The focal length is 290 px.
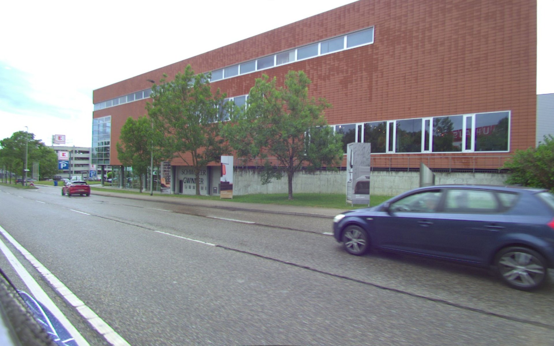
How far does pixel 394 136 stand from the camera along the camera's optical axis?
2221cm

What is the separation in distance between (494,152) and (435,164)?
11.3 ft

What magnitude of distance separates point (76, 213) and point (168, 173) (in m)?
14.3

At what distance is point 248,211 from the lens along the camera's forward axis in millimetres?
14566

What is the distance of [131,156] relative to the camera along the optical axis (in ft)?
104

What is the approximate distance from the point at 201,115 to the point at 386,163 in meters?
14.8

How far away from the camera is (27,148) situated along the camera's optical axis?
1984 inches

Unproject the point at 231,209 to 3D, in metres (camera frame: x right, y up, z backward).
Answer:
(-2.26, -1.97, -15.74)

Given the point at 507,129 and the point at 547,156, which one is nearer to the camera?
the point at 547,156

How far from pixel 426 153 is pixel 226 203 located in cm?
1466

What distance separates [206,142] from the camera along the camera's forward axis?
24.8 meters

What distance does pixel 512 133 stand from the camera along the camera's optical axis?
59.2 feet

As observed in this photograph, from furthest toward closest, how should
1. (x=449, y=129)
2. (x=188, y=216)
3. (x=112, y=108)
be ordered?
1. (x=112, y=108)
2. (x=449, y=129)
3. (x=188, y=216)

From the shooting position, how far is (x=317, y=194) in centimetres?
2165

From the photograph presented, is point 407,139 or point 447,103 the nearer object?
point 447,103

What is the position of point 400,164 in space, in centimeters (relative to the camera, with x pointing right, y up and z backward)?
(971, 58, -2188)

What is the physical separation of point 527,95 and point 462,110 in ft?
11.2

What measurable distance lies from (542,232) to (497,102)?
61.9 ft

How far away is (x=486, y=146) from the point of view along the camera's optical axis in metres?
18.8

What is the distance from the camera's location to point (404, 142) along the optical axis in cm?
2684

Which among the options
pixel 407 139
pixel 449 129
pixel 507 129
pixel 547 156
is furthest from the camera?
pixel 449 129

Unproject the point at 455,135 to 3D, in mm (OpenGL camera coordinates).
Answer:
(21416, 4224, -33805)

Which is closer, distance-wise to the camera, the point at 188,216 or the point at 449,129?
the point at 188,216
